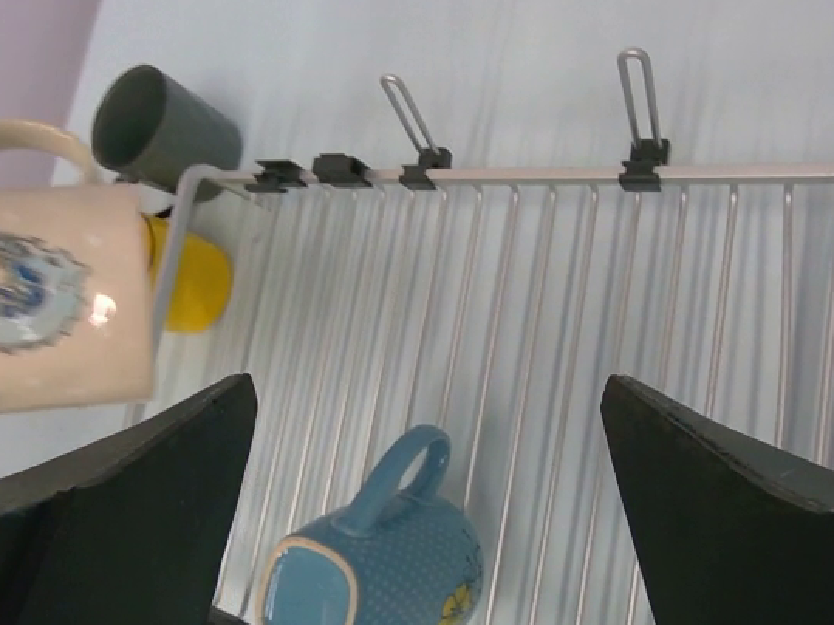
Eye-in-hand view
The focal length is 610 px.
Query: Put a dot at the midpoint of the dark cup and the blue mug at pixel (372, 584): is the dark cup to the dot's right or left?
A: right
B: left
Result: B
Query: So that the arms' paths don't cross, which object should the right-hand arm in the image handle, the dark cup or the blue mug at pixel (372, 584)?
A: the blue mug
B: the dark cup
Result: A
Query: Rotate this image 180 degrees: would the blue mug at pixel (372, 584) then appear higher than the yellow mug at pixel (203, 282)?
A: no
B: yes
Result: B
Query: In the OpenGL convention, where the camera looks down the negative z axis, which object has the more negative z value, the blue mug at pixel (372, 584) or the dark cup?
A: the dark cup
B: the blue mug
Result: A
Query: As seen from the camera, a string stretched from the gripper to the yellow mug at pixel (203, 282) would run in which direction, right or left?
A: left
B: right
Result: A
